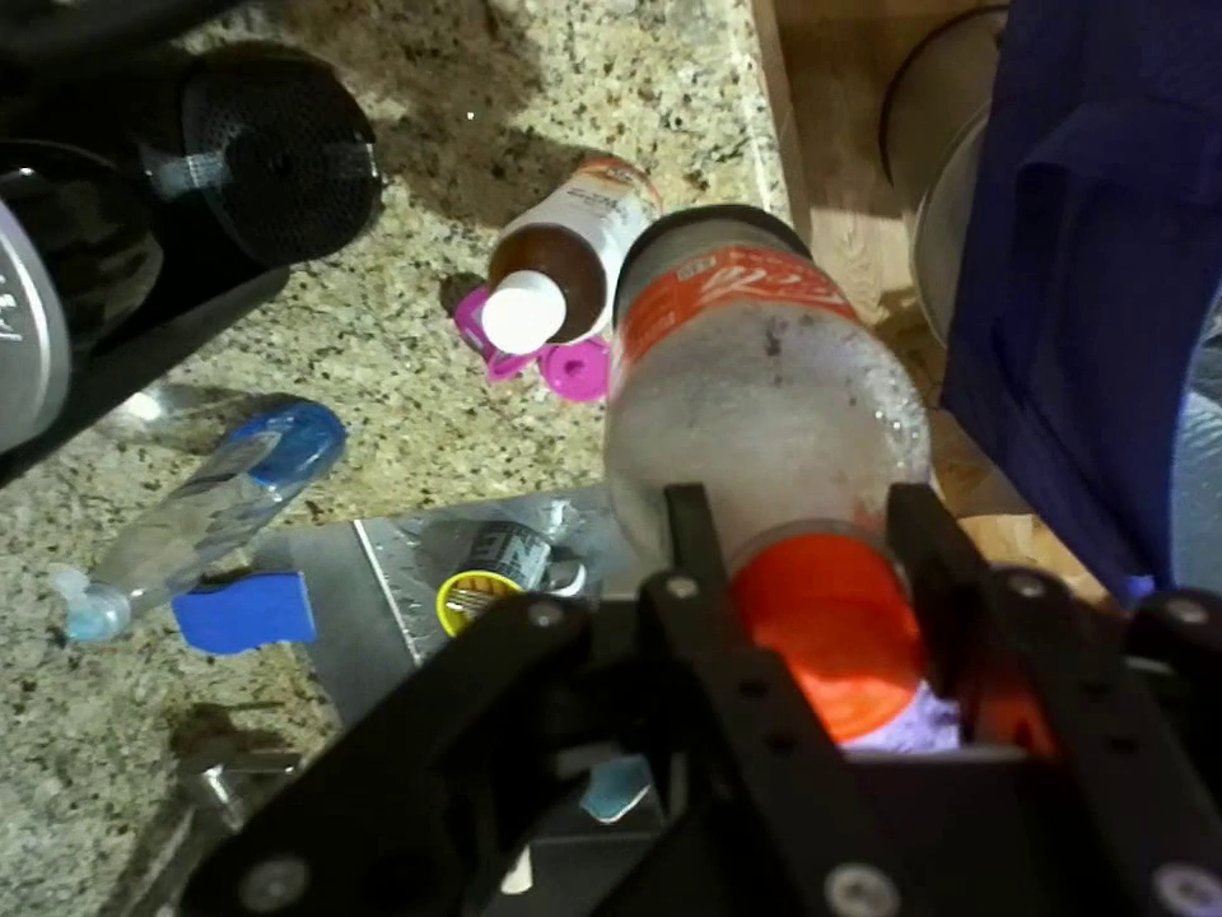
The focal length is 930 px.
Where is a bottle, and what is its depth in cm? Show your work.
Pixel: (276, 454)
Opposite edges: (173, 490), (224, 555)
Size in the image = sqrt((224 - 173)^2 + (555 - 490)^2) = 83 px
True size ≈ 5.5 cm
Depth = focal length * true size / size in the image = 930 * 5.5 / 83 = 61.6 cm
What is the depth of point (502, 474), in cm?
68.6
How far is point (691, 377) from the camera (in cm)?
18.5
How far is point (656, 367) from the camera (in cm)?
19.1
